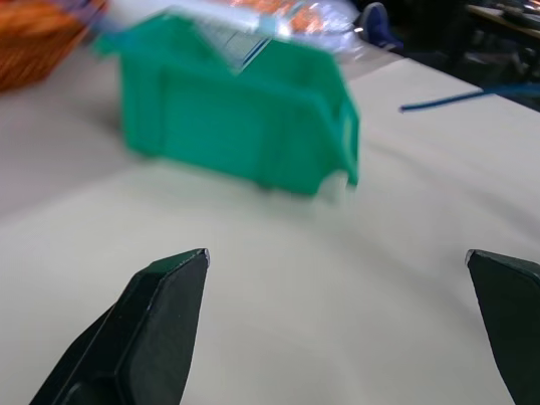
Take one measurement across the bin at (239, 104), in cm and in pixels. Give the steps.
Actual size ≈ 17.1 cm
Endpoints: (122, 76), (358, 134)
Size in the image = √((358 - 122)² + (134 - 76)²) = 243 px
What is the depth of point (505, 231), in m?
0.306
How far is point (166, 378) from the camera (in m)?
0.072
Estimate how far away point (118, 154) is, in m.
0.276
